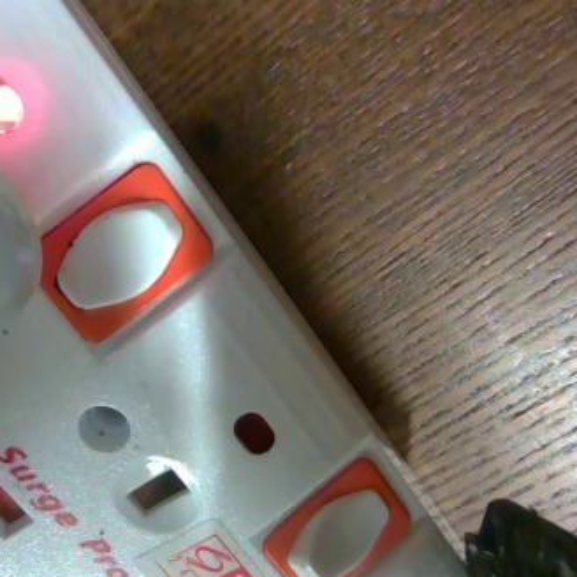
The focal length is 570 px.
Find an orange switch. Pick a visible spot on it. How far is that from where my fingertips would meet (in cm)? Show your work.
Where the fingertips would meet: pixel (204, 524), depth ≈ 9.5 cm
Orange switch: pixel (345, 528), depth ≈ 8.7 cm
Ahead = object depth - fingertip depth = 8.7 - 9.5 = -0.8 cm
Right of the fingertips ≈ 2.2 cm
Down from the fingertips ≈ -0.2 cm
Distance = sqrt(ahead^2 + right^2 + down^2) = sqrt((-0.8)^2 + 2.2^2 + (-0.2)^2) = 2.3 cm
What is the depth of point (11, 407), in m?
0.081
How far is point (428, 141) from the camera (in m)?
0.091
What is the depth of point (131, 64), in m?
0.088
